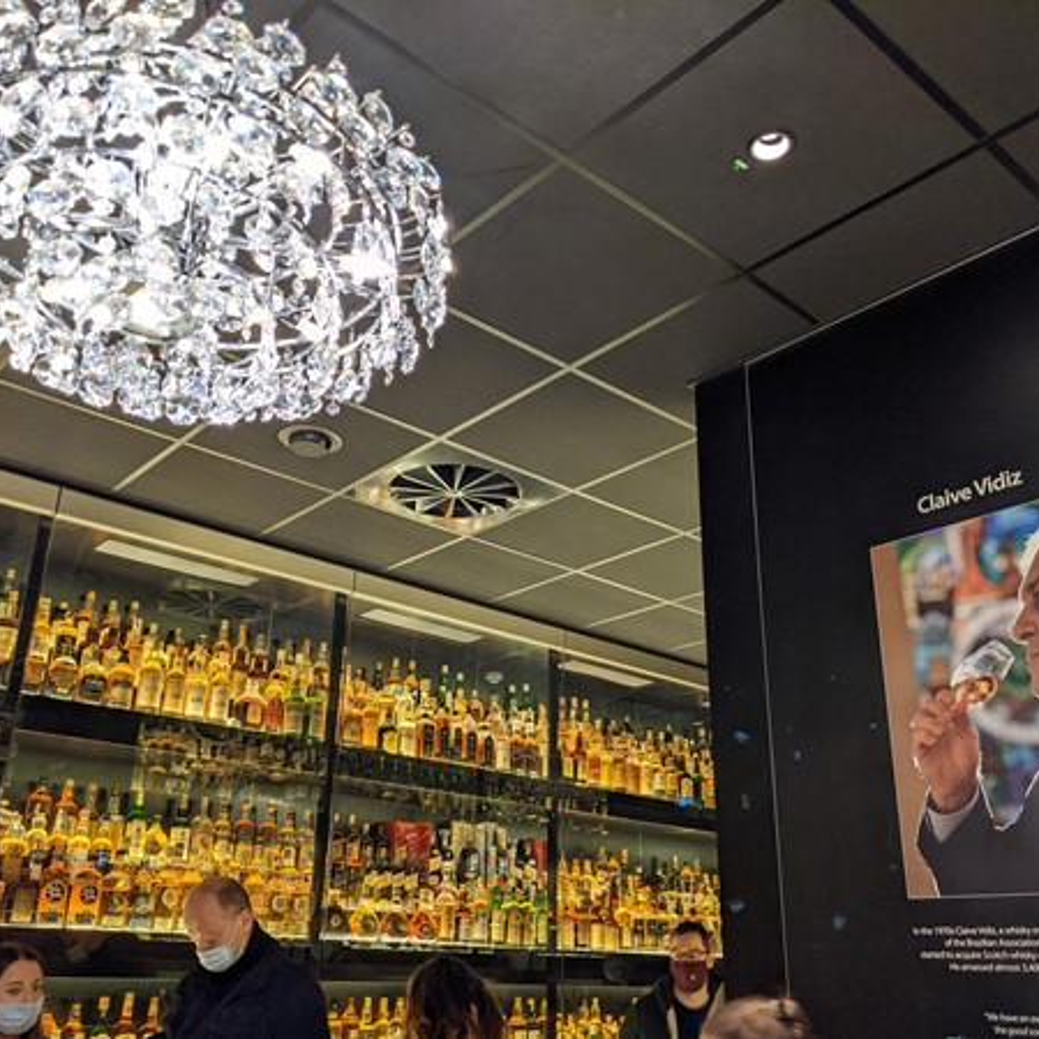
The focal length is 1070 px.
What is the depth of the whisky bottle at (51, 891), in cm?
375.8
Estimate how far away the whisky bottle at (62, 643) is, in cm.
401.2
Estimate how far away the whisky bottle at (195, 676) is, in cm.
430.9
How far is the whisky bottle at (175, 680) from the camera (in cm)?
425.4
